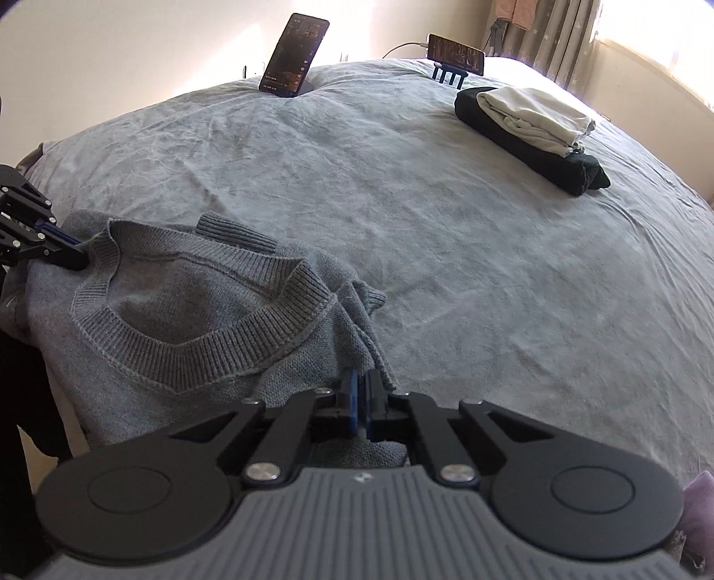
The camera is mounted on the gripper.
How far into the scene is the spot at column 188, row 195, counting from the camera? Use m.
~0.294 m
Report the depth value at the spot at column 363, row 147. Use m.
~0.390 m
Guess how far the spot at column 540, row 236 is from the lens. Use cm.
~32.8 cm
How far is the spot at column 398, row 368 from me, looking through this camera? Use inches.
~8.2 in
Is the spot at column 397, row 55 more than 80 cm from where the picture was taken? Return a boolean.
True
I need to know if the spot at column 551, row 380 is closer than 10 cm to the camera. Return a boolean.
False
